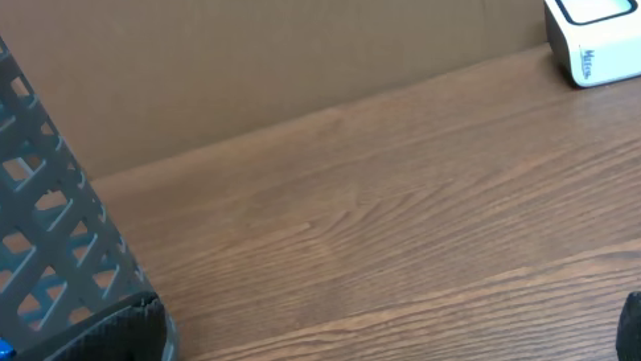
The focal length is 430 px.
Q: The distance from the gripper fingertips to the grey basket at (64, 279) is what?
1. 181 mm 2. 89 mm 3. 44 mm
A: 1.
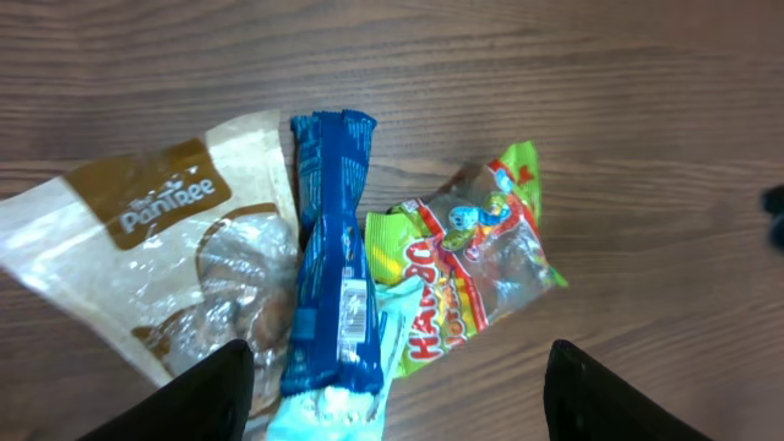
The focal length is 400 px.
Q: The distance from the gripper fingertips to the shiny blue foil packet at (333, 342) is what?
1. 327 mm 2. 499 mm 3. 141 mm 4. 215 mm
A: 3.
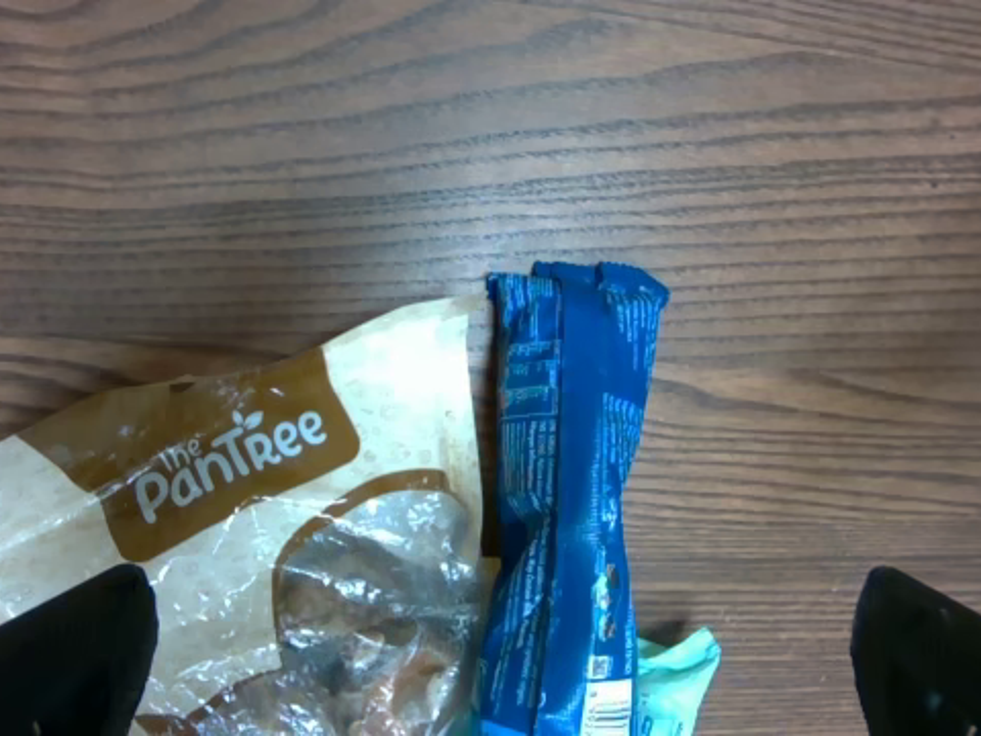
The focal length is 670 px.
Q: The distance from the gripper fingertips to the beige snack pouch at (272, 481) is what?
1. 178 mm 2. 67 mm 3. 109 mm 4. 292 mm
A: 3.
